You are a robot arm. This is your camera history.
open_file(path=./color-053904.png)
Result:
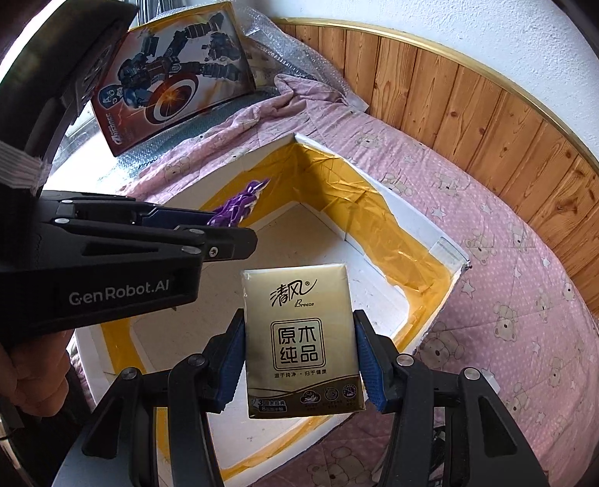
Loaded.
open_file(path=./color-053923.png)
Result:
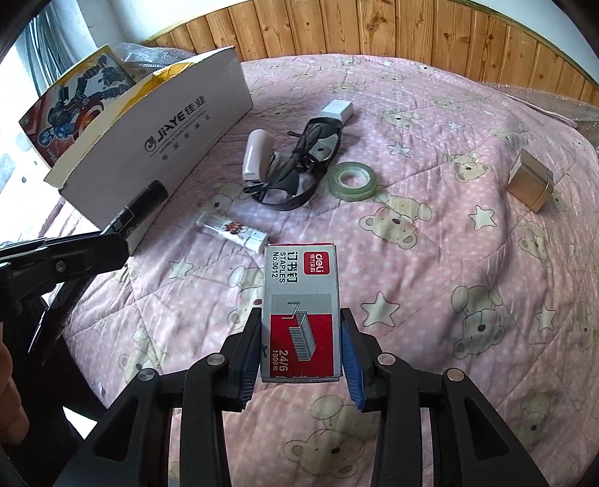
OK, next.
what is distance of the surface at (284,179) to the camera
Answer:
0.208 metres
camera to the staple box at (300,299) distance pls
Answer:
0.111 metres
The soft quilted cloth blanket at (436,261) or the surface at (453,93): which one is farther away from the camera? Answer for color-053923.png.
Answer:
the surface at (453,93)
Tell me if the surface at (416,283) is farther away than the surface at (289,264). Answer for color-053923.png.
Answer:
yes
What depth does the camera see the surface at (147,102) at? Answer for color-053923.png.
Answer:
0.179 metres
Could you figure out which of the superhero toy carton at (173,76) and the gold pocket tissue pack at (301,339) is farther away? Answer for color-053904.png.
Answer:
the superhero toy carton
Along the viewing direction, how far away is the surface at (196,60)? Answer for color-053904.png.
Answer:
0.441 metres
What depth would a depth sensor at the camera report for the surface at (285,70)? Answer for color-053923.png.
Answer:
0.442 metres
